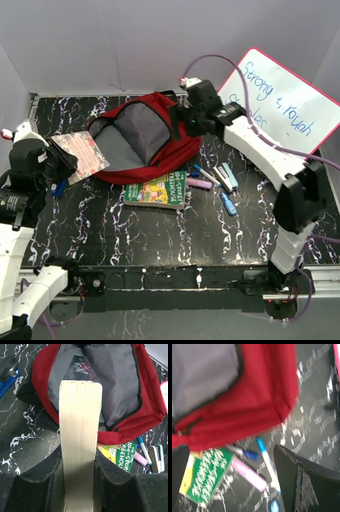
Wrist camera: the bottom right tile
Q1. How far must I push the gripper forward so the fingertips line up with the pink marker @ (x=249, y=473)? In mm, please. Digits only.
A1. 51

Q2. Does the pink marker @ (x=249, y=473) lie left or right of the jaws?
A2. right

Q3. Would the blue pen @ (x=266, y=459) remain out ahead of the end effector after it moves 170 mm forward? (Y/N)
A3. N

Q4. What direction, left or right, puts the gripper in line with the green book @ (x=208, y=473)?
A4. left

